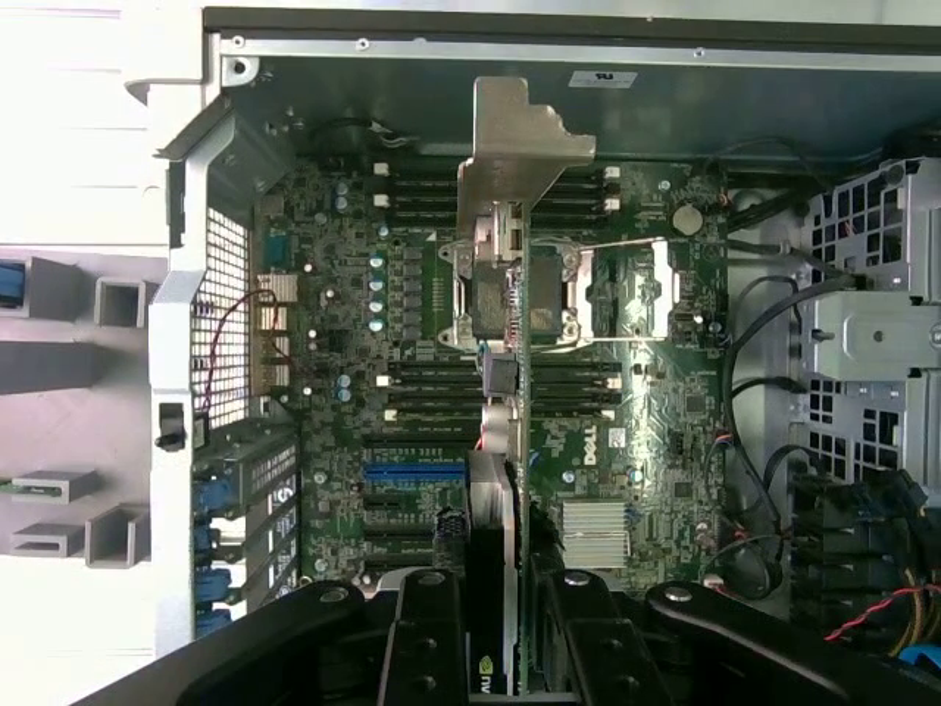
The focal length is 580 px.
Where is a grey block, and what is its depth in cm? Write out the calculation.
Location: (119, 533)
Edges: (116, 506), (116, 568)
Size in pixels = 568 - 506 = 62 px
Physical size ~ 4.0 cm
Depth = focal length * physical size / size in pixels = 580 * 4.0 / 62 = 37.4 cm
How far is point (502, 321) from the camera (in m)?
0.38
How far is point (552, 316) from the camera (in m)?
0.38
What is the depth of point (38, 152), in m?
0.39
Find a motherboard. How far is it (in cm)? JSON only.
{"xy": [371, 349], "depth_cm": 38.1}
